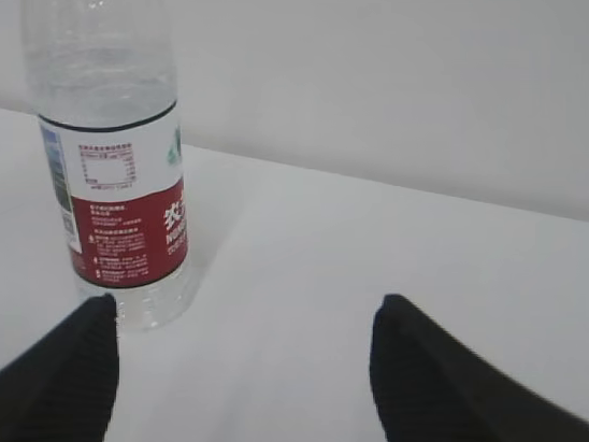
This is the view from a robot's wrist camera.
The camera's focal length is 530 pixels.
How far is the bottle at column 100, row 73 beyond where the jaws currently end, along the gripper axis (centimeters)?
11.3 centimetres in the pointing direction.
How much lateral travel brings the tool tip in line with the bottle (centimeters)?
Just about 5.4 centimetres left.
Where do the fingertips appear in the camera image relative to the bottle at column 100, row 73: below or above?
In the camera image, the fingertips are below the bottle at column 100, row 73.
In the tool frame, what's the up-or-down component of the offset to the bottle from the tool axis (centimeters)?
Estimate: 3.4 centimetres up.
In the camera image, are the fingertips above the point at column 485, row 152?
No.
